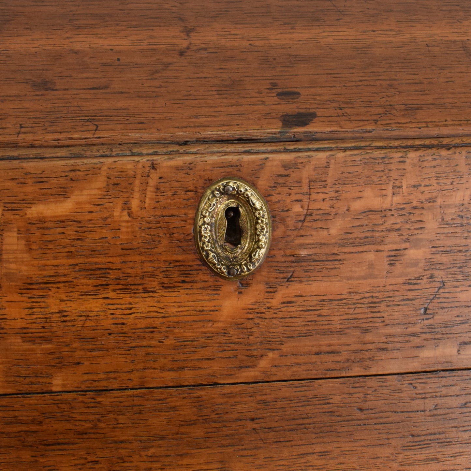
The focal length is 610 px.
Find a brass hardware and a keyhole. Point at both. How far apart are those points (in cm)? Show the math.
Brass hardware: pixel (232, 228), depth ~ 26.8 cm
Keyhole: pixel (232, 226), depth ~ 26.8 cm
Difference across the image ~ 0.1 cm
Depth difference = 26.8 - 26.8 = 0.0 cm
Distance = sqrt(difference across the image**2 + depth difference**2) = sqrt(0.1**2 + 0.0**2) = 0.1 cm
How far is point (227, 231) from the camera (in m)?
0.27
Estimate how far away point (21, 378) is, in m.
0.26
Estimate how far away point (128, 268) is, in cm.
26.1
